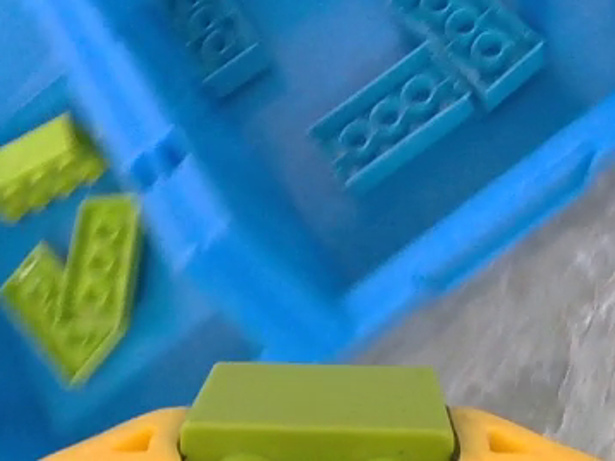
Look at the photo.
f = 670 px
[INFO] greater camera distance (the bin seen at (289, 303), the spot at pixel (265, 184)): The spot at pixel (265, 184).
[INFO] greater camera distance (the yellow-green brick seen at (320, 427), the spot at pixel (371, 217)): The spot at pixel (371, 217).
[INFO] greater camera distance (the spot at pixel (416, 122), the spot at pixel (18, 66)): The spot at pixel (18, 66).
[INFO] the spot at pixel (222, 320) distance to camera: 0.304 metres.
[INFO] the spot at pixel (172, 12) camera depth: 0.341 metres.
